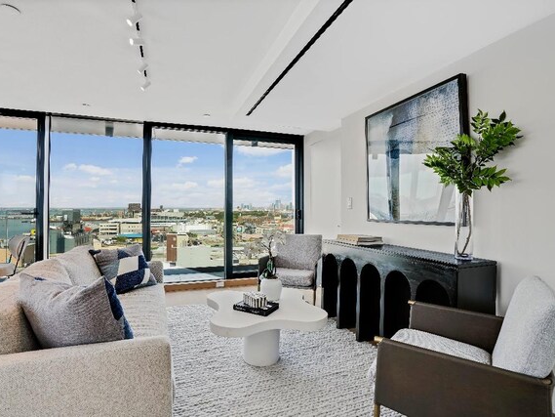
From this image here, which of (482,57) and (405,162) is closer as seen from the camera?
(482,57)

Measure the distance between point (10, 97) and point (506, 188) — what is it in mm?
4828

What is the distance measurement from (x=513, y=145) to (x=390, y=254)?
1.11 m

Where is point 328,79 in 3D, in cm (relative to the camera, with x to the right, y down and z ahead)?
(45, -114, 292)

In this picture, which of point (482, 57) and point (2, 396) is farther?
point (482, 57)

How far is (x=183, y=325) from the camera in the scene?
3.30m

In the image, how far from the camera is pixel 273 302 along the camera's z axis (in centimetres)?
259

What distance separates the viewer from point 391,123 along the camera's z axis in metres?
3.12

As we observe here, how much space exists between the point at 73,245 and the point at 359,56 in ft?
14.4

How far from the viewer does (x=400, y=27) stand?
210 centimetres

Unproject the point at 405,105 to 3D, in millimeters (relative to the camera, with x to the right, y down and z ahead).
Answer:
(1143, -918, 2966)

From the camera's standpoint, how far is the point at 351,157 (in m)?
3.78

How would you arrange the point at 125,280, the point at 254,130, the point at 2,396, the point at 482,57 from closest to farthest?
the point at 2,396 < the point at 482,57 < the point at 125,280 < the point at 254,130

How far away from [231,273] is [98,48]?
3599 millimetres

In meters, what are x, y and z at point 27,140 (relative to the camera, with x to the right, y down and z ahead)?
(-3.32, -0.91, 4.25)

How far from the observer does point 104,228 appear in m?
4.63

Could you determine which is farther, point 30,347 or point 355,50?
point 355,50

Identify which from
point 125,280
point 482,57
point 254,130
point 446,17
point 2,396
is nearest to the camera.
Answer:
point 2,396

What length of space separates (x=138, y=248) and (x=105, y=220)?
1.72 m

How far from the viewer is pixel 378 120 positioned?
10.8 feet

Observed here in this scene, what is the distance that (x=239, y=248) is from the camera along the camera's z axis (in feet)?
17.3

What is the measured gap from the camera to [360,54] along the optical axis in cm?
245

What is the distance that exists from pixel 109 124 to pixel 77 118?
403mm
